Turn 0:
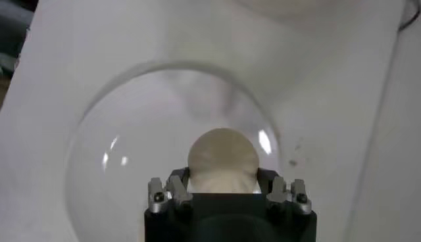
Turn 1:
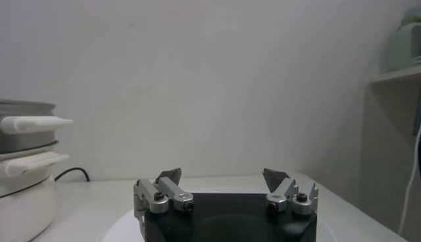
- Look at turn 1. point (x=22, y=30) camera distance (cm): 62.8
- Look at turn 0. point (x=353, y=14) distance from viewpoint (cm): 39.8
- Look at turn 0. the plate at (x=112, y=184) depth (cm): 31.7
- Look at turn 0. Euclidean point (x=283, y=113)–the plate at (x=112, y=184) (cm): 29.7
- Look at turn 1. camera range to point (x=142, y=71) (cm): 63.7
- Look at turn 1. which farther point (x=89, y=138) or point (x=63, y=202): point (x=89, y=138)
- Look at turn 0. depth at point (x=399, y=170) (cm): 36.3
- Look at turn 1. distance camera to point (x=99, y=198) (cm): 50.8
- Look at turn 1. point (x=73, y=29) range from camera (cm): 62.8
